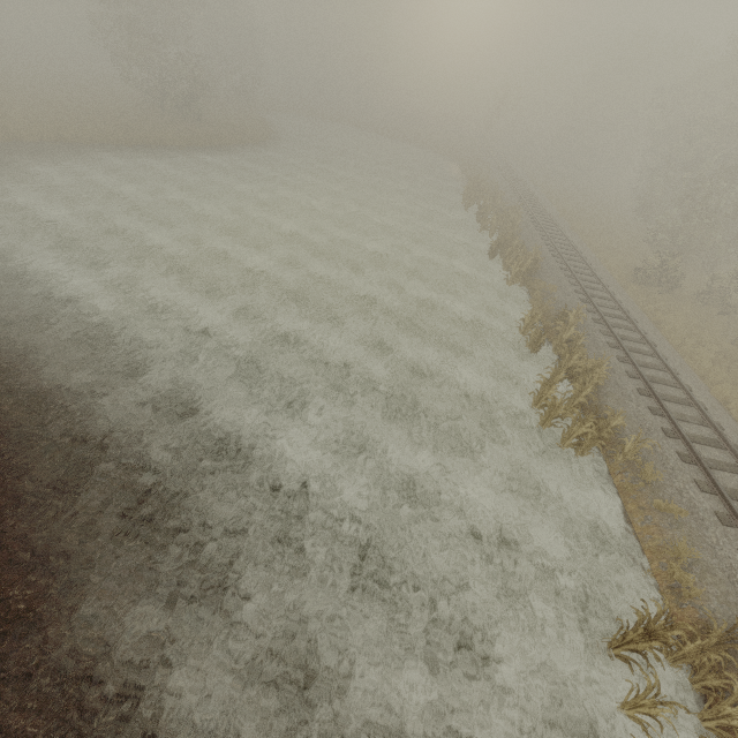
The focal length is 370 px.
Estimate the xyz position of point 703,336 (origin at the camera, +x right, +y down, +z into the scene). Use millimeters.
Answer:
(17107, -1678, 18844)

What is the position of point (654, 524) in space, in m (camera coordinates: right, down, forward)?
(7.42, 4.03, 9.59)

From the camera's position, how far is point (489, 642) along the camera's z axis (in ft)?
24.4

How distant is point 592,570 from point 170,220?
76.4ft

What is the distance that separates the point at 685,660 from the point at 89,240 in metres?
24.0

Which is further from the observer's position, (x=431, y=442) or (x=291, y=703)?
(x=431, y=442)

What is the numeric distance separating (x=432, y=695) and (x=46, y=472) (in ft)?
30.4

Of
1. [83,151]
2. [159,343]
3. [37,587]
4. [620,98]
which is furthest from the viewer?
[620,98]

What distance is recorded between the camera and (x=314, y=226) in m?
22.9

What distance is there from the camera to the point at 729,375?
54.3 feet

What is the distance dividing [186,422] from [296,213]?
1816 centimetres

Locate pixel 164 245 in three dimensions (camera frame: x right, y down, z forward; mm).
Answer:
(-9802, -5937, 17672)

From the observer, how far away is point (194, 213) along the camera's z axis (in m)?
21.1

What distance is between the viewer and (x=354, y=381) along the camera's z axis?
41.5ft

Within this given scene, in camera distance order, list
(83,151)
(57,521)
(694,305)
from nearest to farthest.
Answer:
(57,521), (694,305), (83,151)

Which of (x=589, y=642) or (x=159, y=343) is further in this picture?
(x=159, y=343)

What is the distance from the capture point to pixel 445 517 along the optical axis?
9344 millimetres

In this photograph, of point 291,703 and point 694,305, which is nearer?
point 291,703

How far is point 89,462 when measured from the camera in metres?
8.66

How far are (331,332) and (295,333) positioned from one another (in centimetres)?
141

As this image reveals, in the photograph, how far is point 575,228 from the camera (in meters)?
29.4

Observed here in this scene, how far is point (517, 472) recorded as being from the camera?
1088 cm

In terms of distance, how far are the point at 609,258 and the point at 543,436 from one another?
20445mm
